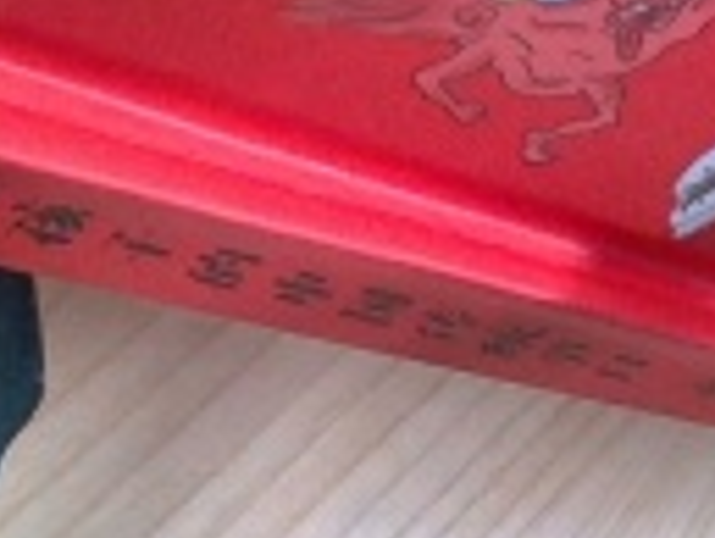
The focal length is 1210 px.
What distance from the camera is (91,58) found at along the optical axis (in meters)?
0.075

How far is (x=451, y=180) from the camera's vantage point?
0.086 m

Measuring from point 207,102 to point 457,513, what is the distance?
11.9 cm

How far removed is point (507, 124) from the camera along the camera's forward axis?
0.082m

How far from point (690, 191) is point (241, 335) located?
100mm

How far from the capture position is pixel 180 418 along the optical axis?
171mm

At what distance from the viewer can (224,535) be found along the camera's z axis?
168 mm

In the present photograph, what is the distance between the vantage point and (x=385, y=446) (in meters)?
0.183

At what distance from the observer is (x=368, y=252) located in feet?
0.268

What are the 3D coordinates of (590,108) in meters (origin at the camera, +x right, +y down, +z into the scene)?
(0.016, -0.011, 0.081)

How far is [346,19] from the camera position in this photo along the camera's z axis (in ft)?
0.242

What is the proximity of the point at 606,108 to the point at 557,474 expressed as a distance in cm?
12.3

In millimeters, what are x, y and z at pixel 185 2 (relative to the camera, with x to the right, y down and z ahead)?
(-10, -16, 72)

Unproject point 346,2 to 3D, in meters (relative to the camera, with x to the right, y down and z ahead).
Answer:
(-0.001, -0.016, 0.073)

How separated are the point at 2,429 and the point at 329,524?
0.089 m

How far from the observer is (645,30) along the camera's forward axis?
7.6 centimetres
